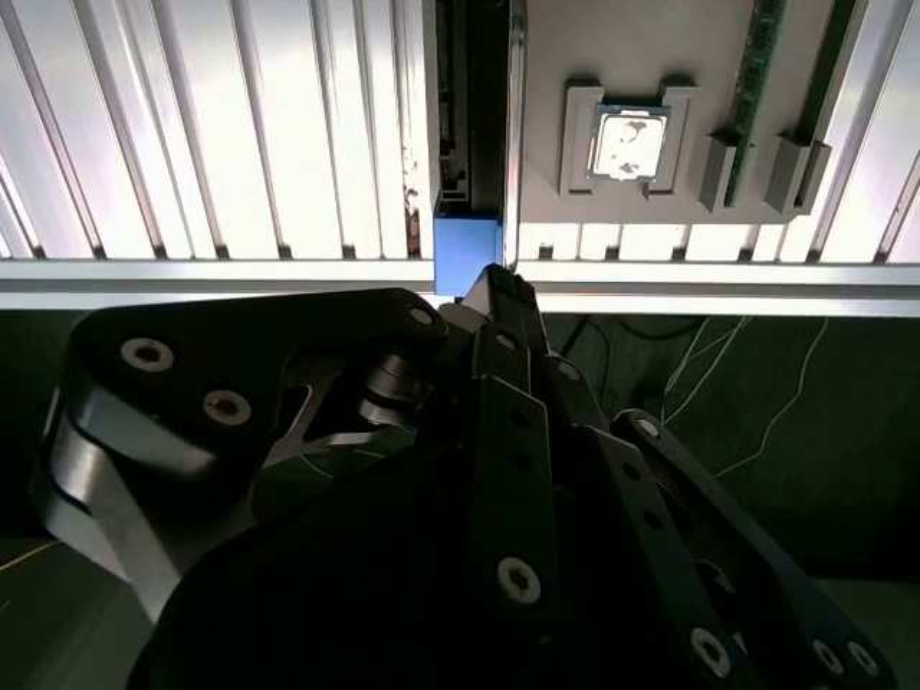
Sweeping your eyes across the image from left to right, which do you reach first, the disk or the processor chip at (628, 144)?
the disk
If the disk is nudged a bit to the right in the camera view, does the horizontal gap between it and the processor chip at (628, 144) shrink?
yes
